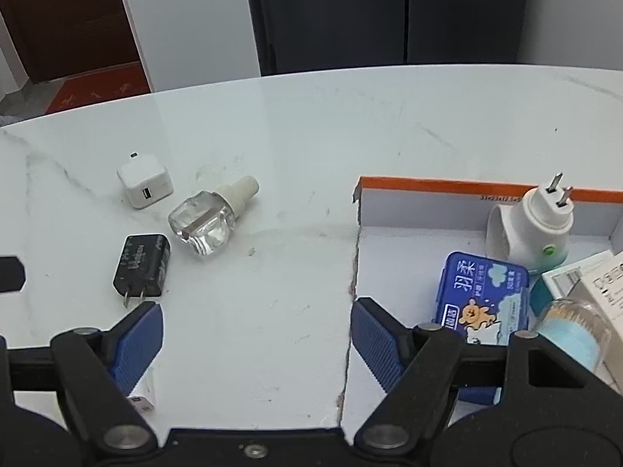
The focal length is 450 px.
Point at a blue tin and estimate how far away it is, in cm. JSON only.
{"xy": [483, 300], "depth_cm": 23.6}
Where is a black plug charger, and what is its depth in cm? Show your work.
Position in the image: (142, 265)
Edge pixels: (117, 264), (166, 274)
Span in the image = √((166 - 117)² + (274 - 264)²) = 50 px
Actual span ≈ 3.8 cm
Depth = focal length × actual span / span in the image = 450 × 3.8 / 50 = 34.2 cm
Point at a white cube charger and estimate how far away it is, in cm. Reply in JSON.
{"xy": [145, 188], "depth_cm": 37.8}
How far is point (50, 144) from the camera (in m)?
0.495
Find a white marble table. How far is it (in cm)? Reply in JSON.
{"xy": [283, 142], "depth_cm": 42.7}
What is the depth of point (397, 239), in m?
0.319
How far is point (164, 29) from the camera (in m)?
1.189
